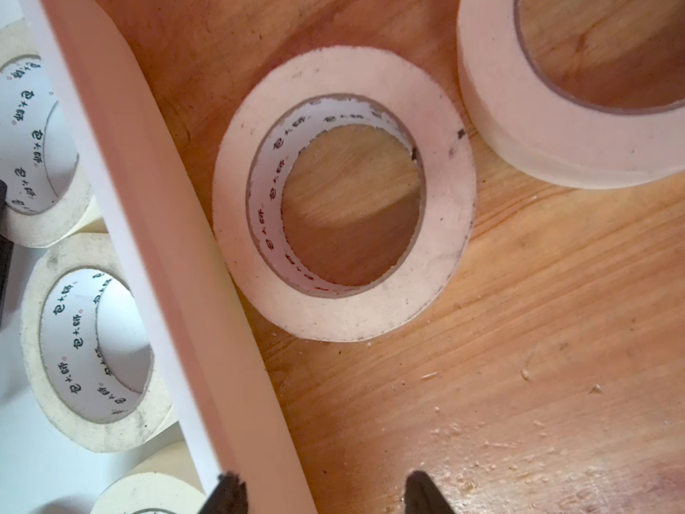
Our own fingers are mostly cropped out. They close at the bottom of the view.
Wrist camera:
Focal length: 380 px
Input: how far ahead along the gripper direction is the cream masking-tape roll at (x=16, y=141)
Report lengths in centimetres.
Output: 18.4 centimetres
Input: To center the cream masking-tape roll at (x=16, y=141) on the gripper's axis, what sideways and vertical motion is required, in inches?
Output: Left by 7.7 inches, up by 2.1 inches
